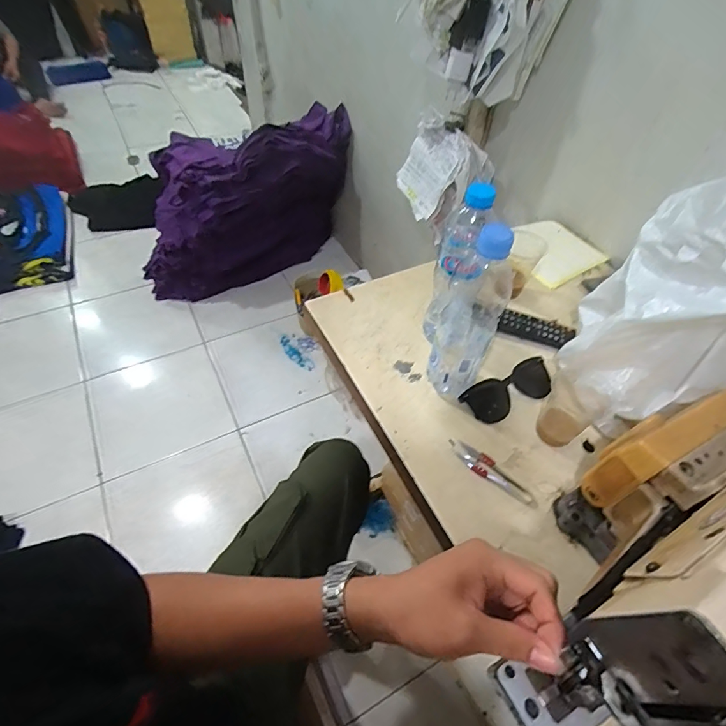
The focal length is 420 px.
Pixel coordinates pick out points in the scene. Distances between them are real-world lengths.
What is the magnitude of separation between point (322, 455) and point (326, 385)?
737mm

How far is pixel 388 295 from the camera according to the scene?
2.280 ft

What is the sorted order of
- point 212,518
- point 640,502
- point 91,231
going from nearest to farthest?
point 640,502
point 212,518
point 91,231

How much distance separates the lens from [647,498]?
0.39 m

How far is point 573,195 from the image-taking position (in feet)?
2.71

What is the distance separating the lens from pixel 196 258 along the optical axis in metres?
1.44

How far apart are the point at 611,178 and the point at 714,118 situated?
0.16 meters

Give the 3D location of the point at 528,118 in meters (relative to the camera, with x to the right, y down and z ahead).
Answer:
(0.334, -0.492, 0.852)

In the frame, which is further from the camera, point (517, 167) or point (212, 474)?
point (212, 474)

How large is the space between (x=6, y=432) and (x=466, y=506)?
4.464ft

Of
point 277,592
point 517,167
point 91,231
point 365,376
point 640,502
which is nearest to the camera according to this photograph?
point 277,592

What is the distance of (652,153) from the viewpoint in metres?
0.69

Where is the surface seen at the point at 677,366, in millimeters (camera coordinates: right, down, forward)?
(364, 4, 489)

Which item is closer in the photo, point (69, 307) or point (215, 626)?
point (215, 626)

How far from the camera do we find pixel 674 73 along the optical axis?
62.3 centimetres

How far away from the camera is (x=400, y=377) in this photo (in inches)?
23.33

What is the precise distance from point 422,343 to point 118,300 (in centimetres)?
137.9

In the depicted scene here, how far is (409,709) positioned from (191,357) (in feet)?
3.80

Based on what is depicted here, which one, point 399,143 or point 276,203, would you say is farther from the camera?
point 399,143

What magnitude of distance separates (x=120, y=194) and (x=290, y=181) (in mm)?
933

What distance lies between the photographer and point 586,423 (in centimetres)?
49.3

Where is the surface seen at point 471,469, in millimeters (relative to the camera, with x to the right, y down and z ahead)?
(130, 128, 509)

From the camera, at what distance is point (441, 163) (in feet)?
3.26
